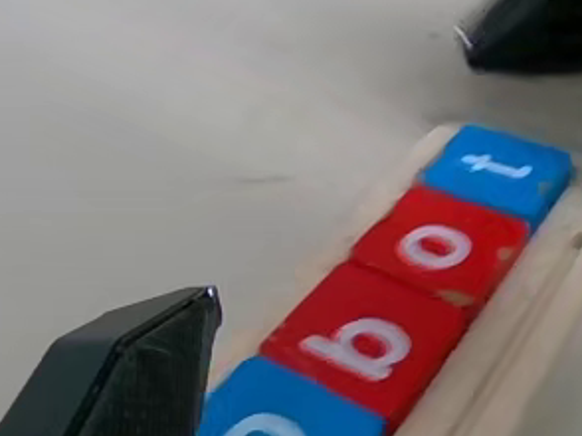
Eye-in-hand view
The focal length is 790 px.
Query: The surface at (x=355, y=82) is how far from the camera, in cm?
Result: roughly 25.3 cm
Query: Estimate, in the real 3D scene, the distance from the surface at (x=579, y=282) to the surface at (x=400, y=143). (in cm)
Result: roughly 7.3 cm
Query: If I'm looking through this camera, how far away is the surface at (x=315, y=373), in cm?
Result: roughly 14.6 cm
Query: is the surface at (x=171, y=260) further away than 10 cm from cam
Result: yep
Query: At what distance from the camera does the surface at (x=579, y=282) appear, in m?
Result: roughly 0.170 m
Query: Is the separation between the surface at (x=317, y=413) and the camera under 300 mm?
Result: yep
